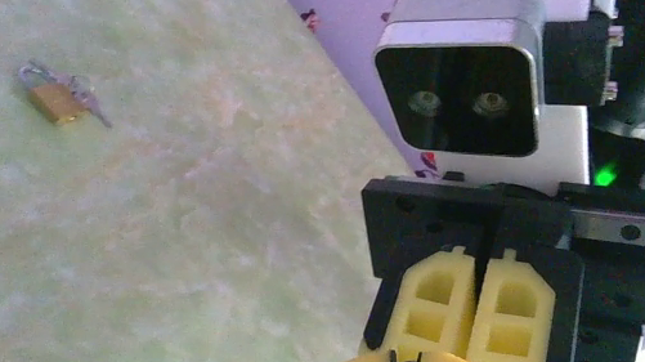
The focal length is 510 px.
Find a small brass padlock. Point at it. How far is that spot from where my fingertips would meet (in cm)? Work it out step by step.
Where the fingertips would meet: at (404, 348), depth ≈ 9.5 cm
Small brass padlock: at (52, 97), depth ≈ 32.5 cm
Forward = object depth - fingertip depth = 32.5 - 9.5 = 23.0 cm
Right of the fingertips ≈ -22.6 cm
Down from the fingertips ≈ -9.0 cm
Distance = √(forward² + right² + down²) = √(23.0² + (-22.6)² + (-9.0)²) = 33.5 cm
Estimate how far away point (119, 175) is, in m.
0.34
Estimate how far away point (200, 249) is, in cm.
36.1
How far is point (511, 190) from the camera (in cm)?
17.6
